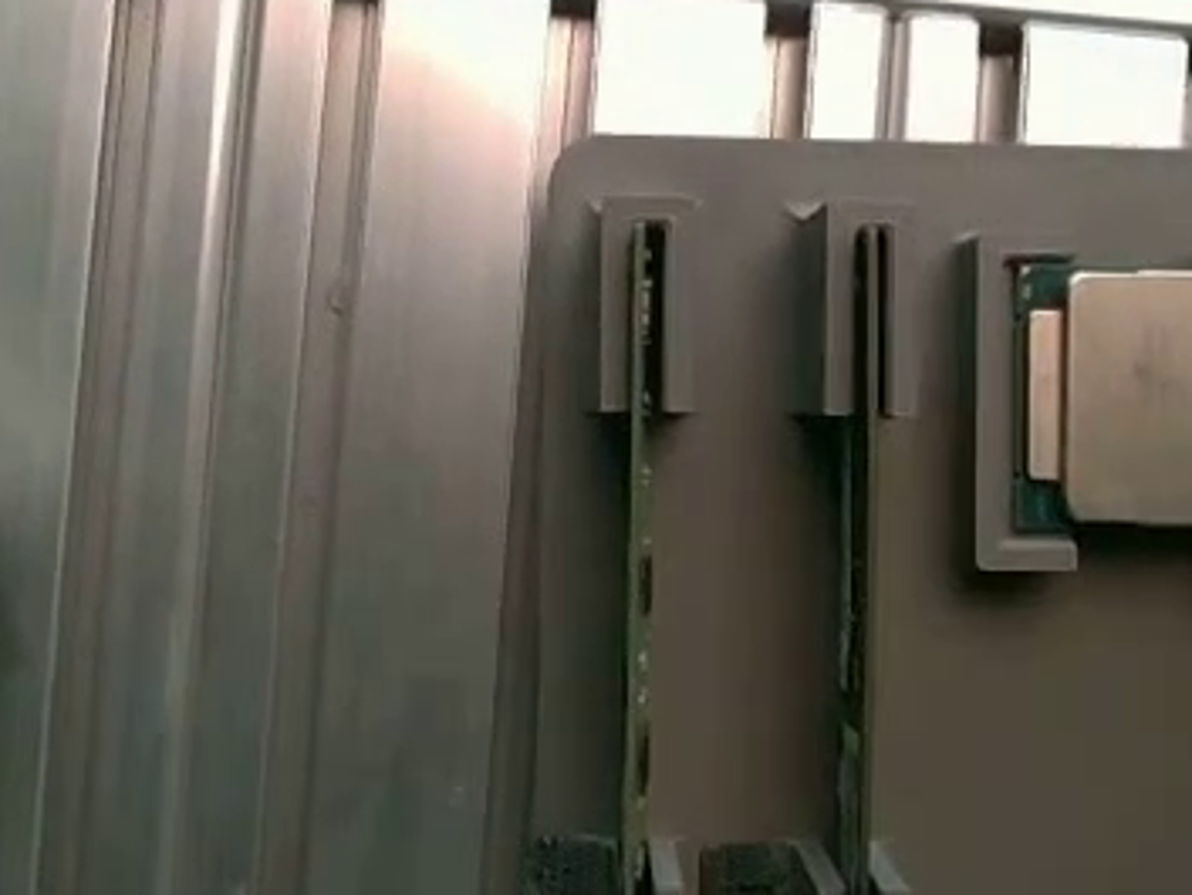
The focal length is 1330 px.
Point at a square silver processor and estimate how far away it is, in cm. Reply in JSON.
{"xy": [1163, 373], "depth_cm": 22.5}
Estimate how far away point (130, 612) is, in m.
0.242
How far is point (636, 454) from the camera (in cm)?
21.4
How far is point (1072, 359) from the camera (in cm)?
22.5
